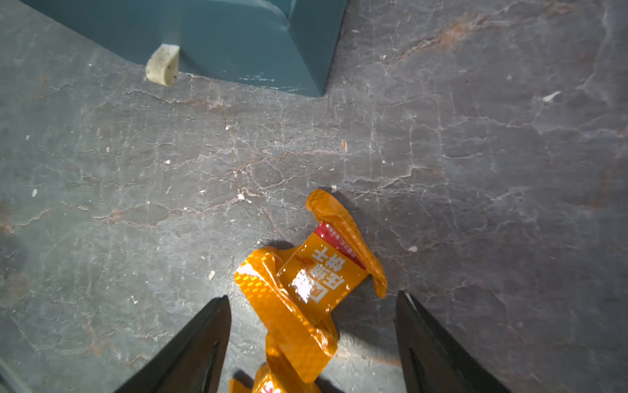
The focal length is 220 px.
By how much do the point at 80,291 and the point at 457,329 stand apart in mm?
284

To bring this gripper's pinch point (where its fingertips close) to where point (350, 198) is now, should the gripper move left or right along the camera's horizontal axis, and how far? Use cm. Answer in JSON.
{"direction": "right", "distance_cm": 2.4}

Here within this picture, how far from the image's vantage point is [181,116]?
173 mm

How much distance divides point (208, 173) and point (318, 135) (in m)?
0.085

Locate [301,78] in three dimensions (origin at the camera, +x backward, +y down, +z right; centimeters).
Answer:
(-12.4, -5.9, -0.5)

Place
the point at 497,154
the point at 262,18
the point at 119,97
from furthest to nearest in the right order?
the point at 119,97 > the point at 497,154 > the point at 262,18

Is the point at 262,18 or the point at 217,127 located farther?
the point at 217,127

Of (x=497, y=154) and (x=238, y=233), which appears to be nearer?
(x=497, y=154)

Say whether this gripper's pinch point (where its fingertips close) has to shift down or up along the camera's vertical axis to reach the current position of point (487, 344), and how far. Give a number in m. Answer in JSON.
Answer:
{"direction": "down", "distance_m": 0.019}

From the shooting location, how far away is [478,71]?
0.383 ft

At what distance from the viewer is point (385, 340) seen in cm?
11.8

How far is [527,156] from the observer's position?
0.107m

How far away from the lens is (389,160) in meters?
0.126

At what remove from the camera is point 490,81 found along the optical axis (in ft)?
0.376

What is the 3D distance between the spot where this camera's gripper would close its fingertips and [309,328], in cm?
2.3

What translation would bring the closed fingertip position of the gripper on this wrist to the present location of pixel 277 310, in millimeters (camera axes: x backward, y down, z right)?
(-25, 11, -18)

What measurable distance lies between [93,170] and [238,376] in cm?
20.5

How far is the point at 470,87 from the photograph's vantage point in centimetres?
11.7

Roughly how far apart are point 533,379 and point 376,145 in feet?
0.411

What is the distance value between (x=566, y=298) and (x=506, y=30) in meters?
0.125

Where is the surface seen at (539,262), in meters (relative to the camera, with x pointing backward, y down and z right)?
(-0.103, 0.031, 0.108)

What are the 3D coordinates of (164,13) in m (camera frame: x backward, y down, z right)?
(-0.104, -0.078, -0.069)

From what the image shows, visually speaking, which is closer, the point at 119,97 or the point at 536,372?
the point at 536,372

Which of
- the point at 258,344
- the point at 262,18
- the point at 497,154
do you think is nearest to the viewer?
the point at 262,18

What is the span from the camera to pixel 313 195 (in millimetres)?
133

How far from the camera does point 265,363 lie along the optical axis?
0.134 meters

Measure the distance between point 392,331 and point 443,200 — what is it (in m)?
0.070
